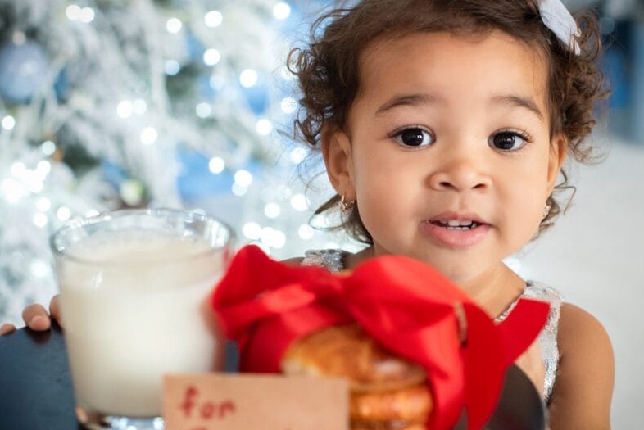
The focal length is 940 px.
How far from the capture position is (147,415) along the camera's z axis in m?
0.69

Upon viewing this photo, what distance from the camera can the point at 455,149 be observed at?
106cm

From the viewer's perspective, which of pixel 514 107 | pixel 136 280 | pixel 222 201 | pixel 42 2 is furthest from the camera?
pixel 222 201

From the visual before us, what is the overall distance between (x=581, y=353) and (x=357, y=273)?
59 cm

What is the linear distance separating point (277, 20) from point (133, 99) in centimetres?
48

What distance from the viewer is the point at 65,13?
235 centimetres

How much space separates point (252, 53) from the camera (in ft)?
8.81

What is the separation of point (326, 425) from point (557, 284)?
2588 millimetres

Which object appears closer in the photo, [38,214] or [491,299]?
[491,299]

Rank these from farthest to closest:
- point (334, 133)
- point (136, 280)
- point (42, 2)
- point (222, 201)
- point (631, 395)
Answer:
point (222, 201) > point (631, 395) > point (42, 2) > point (334, 133) > point (136, 280)

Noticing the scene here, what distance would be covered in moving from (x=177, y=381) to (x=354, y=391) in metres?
0.12

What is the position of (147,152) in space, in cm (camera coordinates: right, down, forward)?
(-46, -16, 248)

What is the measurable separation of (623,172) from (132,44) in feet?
8.30

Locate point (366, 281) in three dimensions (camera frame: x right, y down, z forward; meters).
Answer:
(0.03, 0.05, 0.68)

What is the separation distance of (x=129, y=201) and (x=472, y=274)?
5.90 feet

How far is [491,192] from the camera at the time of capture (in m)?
1.07

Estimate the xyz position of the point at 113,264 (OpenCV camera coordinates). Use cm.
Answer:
(-15, 3, 66)

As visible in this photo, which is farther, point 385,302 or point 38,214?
point 38,214

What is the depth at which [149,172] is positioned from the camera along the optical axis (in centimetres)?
251

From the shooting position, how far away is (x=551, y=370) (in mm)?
1170

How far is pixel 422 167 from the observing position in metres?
1.08

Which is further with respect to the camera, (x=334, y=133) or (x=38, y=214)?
(x=38, y=214)

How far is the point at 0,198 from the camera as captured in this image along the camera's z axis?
6.94 feet
